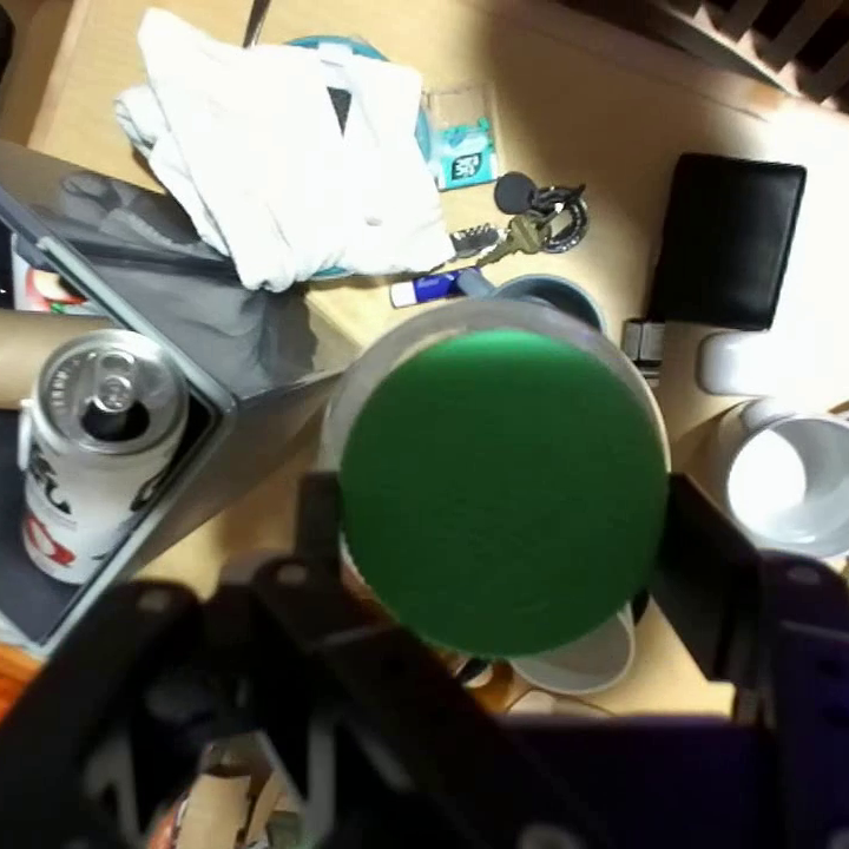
How long would a straight line from the wallet at (730, 243) to the round green lid at (501, 491) be? From the wallet to the round green lid it is 50.7 cm.
Can you estimate how wide the wallet actually is? Width-wise, the wallet comes in at 8.1 cm.
Can you tell how far the round green lid is from the camera? Seen from the camera, the round green lid lies at a depth of 15.8 cm.
